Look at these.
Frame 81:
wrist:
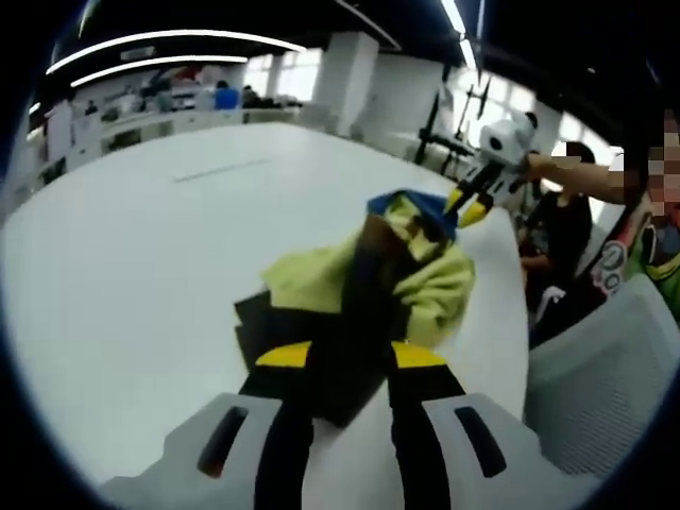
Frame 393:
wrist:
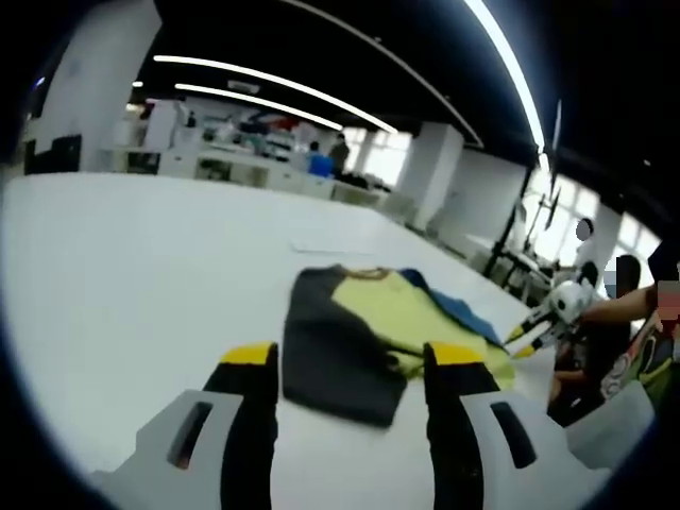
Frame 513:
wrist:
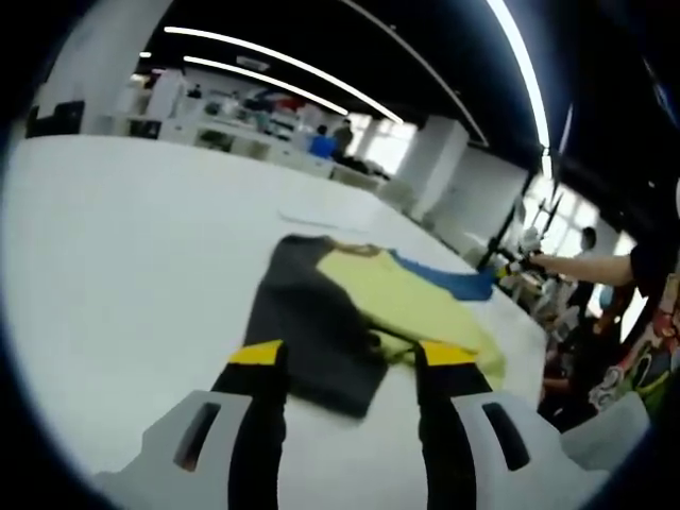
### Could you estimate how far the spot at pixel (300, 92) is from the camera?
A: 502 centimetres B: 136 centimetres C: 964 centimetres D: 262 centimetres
A

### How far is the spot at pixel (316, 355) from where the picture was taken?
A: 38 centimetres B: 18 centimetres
B

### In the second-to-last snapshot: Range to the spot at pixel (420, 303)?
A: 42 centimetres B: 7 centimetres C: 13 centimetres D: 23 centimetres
A

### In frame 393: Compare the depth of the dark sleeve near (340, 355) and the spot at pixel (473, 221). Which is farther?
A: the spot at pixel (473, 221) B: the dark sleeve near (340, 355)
A

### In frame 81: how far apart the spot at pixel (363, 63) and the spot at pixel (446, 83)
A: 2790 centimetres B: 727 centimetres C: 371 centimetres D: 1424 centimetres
C

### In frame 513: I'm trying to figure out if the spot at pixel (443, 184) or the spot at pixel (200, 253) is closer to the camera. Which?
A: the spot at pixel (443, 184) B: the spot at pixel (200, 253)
B

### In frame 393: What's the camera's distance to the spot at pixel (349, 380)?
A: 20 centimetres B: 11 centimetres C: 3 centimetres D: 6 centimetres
A

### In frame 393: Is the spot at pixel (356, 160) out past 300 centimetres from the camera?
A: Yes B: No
A

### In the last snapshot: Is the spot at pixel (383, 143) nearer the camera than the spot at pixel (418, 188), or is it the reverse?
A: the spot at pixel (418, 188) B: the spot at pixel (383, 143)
A

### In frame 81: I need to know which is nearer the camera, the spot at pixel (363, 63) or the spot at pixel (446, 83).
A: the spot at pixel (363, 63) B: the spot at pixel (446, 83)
B

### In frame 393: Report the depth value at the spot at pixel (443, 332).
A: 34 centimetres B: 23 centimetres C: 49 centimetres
A

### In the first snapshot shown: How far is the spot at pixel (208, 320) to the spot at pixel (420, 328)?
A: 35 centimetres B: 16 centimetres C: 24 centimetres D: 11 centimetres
B

